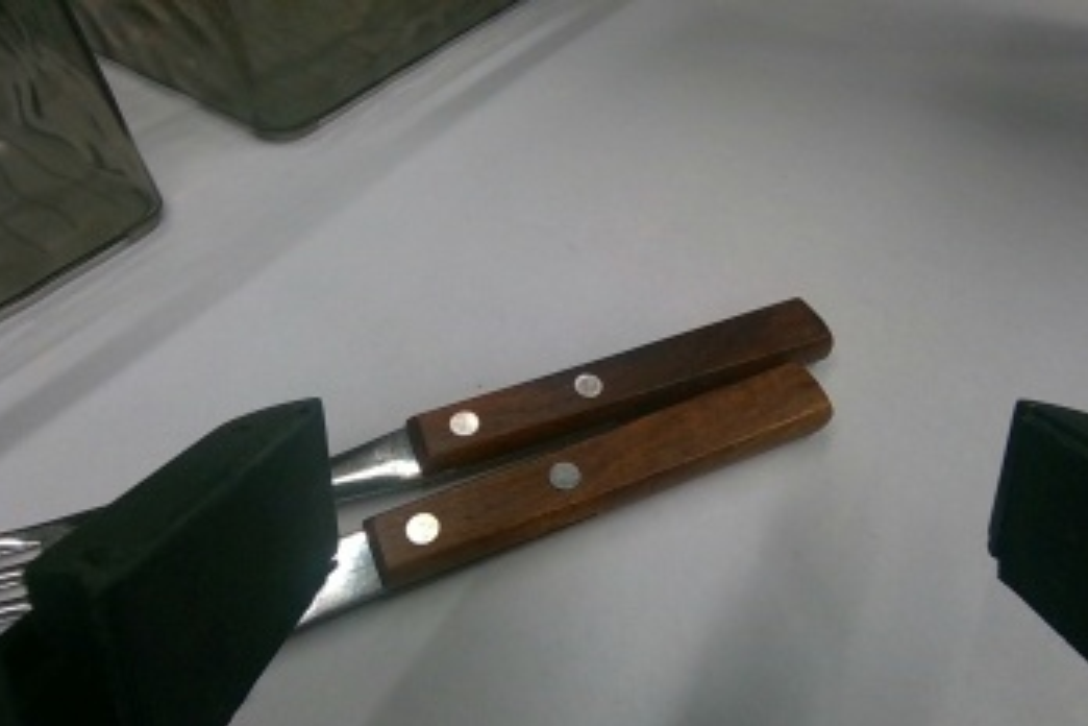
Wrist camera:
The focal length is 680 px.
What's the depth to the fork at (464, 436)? I'd say 13.3 cm.
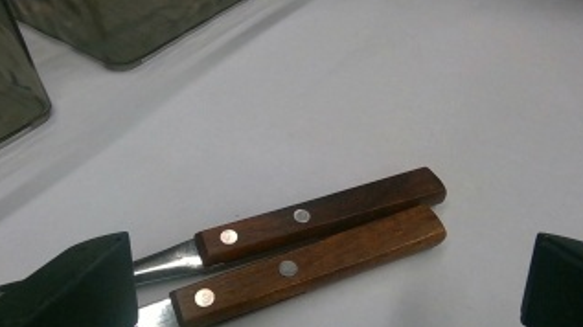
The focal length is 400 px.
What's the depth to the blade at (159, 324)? I'd say 12.0 cm.
